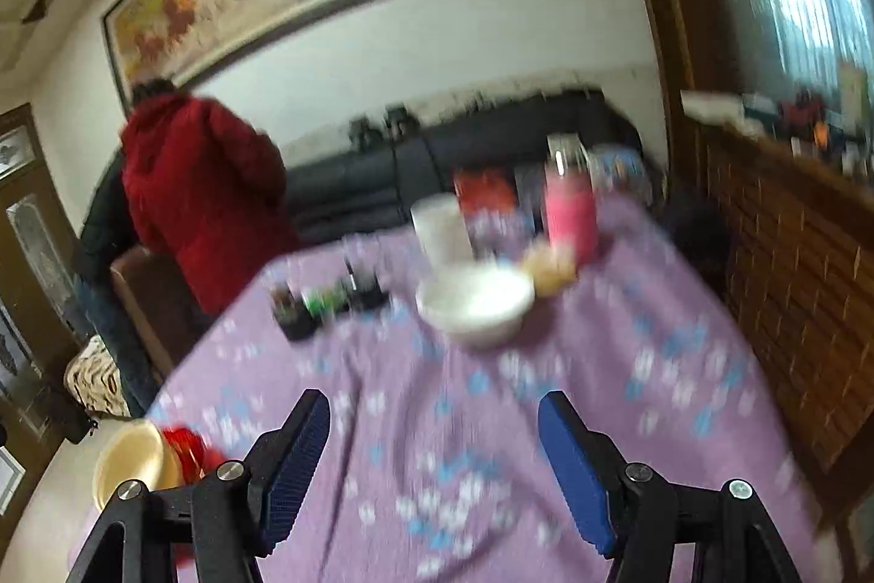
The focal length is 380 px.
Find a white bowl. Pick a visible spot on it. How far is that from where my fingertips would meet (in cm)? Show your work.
Where the fingertips would meet: at (435, 400), depth ~ 12.9 cm
White bowl: at (477, 302), depth ~ 52.5 cm
Ahead = object depth - fingertip depth = 52.5 - 12.9 = 39.6 cm
Right of the fingertips ~ 6.1 cm
Down from the fingertips ~ -2.8 cm
Distance = sqrt(ahead**2 + right**2 + down**2) = sqrt(39.6**2 + 6.1**2 + (-2.8)**2) = 40.2 cm
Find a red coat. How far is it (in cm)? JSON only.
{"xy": [205, 181], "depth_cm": 86.9}
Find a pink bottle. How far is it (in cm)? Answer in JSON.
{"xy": [568, 198], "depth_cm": 50.0}
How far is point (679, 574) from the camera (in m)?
0.183
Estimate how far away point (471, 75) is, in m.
1.513
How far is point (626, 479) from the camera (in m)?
0.070
